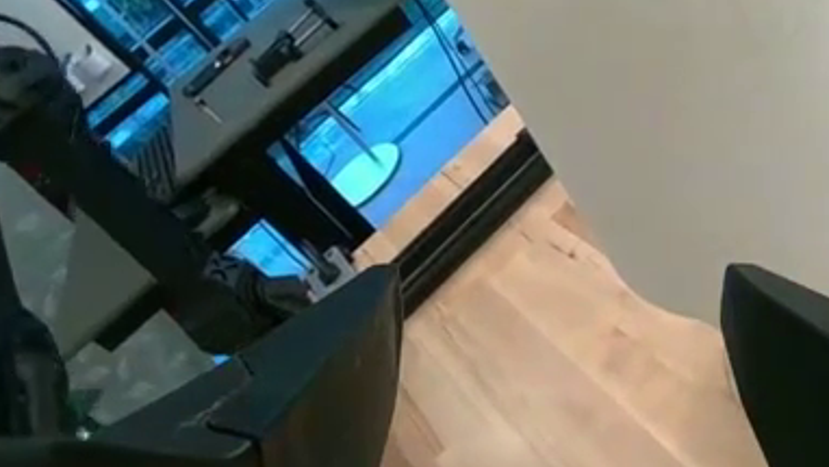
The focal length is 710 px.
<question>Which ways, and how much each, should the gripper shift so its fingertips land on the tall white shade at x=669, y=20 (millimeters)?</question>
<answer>Right 37 mm, up 24 mm, forward 119 mm.</answer>
